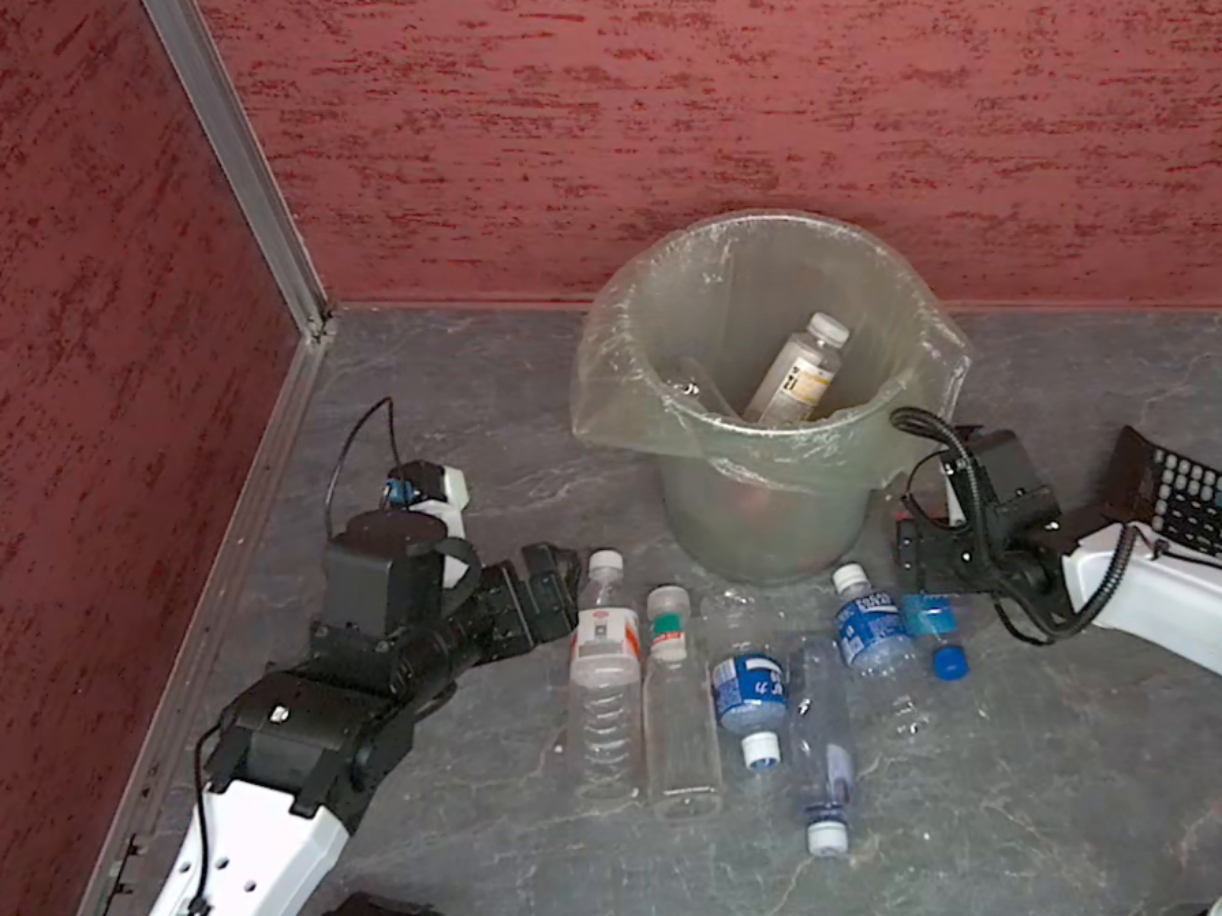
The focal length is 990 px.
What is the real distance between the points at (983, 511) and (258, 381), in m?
0.866
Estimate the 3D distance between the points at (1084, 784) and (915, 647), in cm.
18.7
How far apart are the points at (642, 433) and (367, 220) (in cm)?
56.5
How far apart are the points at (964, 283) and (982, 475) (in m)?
0.533
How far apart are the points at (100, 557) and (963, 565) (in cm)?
75.8
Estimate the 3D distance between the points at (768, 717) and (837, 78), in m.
0.629
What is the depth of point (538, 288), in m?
1.251
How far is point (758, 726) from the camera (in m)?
0.869
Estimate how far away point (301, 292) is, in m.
1.235
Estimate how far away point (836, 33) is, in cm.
97.2
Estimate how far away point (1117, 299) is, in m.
1.258
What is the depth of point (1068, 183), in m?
1.113
